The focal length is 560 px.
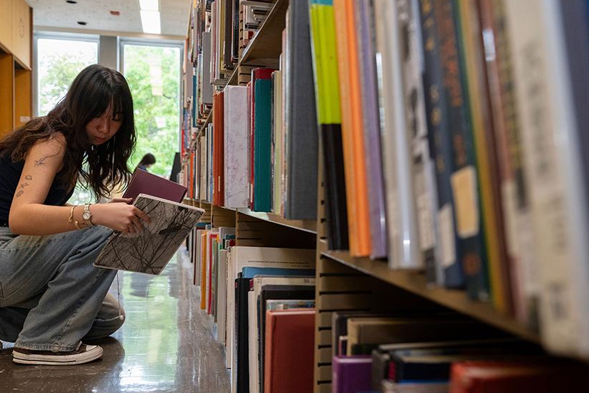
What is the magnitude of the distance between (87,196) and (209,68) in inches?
315

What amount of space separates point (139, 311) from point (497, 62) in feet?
7.59

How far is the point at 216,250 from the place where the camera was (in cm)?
182

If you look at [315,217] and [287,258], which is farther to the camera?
[287,258]

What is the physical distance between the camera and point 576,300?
0.26 m

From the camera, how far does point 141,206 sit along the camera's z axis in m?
1.49

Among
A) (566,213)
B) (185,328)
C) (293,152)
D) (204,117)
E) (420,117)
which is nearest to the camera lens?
(566,213)

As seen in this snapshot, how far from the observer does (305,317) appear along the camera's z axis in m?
0.82

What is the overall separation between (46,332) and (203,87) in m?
1.39

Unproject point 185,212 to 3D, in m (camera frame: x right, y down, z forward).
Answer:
(-0.29, 0.04, 1.50)

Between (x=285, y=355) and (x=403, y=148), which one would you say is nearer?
(x=403, y=148)

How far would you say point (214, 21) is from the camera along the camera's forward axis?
2.12 meters

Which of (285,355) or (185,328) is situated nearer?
(285,355)

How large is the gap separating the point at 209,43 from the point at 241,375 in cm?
169

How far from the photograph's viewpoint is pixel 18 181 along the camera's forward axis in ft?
5.41

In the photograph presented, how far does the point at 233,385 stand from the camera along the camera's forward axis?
1268 millimetres

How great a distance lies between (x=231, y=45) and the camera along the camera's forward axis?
5.35 feet

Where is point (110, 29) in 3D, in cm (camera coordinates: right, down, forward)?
(-288, -261, 888)

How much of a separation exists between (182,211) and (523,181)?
127 centimetres

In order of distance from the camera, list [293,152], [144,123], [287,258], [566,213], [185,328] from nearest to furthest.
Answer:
[566,213], [293,152], [287,258], [185,328], [144,123]

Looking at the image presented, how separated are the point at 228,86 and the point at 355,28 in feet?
2.60

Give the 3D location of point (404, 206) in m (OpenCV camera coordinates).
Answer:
(0.09, 0.01, 0.45)

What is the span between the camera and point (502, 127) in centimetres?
32
